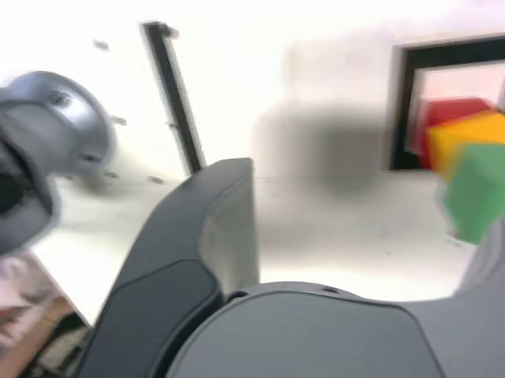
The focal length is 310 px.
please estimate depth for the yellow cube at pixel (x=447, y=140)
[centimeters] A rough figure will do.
20
